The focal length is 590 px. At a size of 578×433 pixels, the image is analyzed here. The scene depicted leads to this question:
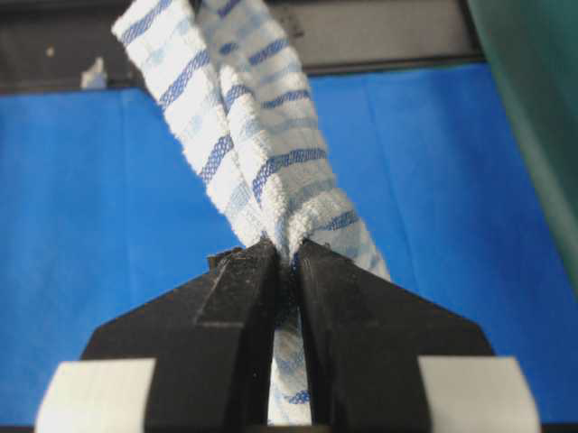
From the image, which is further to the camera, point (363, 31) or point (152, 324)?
point (363, 31)

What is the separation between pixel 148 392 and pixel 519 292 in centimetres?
55.3

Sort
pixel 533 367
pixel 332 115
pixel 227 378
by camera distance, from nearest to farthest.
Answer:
pixel 227 378
pixel 533 367
pixel 332 115

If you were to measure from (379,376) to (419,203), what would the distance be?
551 millimetres

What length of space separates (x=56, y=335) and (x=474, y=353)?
516mm

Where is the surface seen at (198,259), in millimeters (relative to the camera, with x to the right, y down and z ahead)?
(-85, 33, 571)

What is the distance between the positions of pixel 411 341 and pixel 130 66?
0.650 meters

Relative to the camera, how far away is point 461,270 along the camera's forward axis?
579 millimetres

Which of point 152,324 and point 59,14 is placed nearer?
point 152,324

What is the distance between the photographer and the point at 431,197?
0.615 metres

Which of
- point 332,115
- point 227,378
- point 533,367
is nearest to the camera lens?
point 227,378

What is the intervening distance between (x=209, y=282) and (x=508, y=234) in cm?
54.5

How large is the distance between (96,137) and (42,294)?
17.9 cm

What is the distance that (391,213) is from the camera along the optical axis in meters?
0.605

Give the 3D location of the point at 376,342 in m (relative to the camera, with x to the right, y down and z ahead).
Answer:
(0.013, 0.016, 0.081)

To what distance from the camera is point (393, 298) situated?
100 mm

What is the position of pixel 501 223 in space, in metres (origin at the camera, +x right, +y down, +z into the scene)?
(0.223, -0.002, 0.605)

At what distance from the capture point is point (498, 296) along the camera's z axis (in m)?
0.568

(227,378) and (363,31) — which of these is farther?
(363,31)

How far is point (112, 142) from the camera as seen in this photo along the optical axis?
626 mm

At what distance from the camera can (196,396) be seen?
0.077 m

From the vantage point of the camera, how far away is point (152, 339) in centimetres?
8.2

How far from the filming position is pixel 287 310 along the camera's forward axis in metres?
0.149
